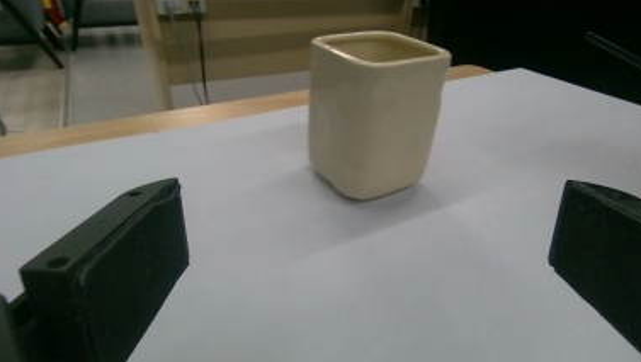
[request] I'm wondering how far the spot at (211,311) is from the cup at (378,111). Answer in centimeters. Roughly is fine.
[reply] Around 16 centimetres, point to point.
[request] depth from camera for the spot at (357,294)
Answer in centimeters. Roughly is fine.
[reply] The depth is 21 centimetres.
[request] hey which is further back, the cup at (378,111) or the spot at (75,160)
[reply] My answer is the spot at (75,160).
[request] The spot at (357,294) and the spot at (75,160): distance? Answer in centimeters. Roughly is fine.
[reply] I'd say 28 centimetres.
[request] Along the viewing direction, how far away is the spot at (250,339)? Answer in centimeters. Roughly is fine.
[reply] Close to 19 centimetres.
